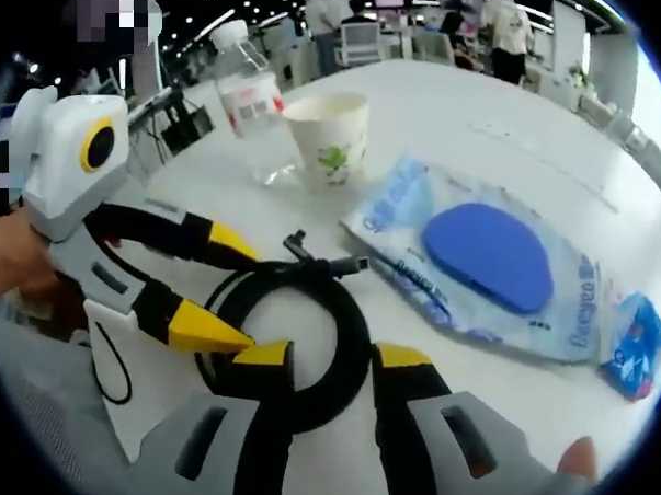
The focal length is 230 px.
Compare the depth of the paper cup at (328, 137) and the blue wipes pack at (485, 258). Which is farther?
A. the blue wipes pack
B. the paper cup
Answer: B. the paper cup
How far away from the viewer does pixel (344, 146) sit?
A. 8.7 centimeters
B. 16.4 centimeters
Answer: B. 16.4 centimeters
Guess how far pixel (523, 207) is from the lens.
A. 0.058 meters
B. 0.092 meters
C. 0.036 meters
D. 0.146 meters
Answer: D. 0.146 meters
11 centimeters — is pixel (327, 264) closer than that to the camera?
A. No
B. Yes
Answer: A. No
